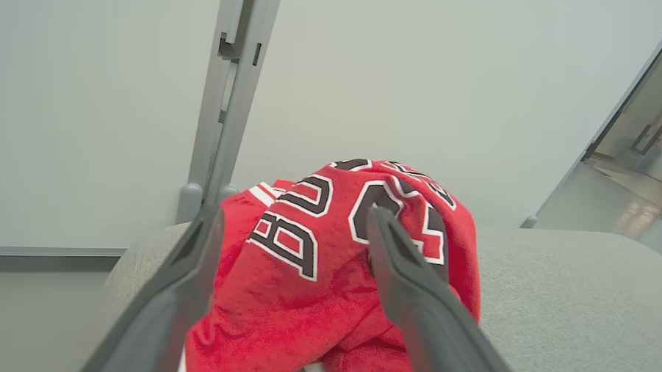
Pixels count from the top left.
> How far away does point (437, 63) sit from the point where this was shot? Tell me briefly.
Looks like 0.721 metres.
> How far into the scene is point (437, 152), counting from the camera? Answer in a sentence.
It's 0.844 metres away.
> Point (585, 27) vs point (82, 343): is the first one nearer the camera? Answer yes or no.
no
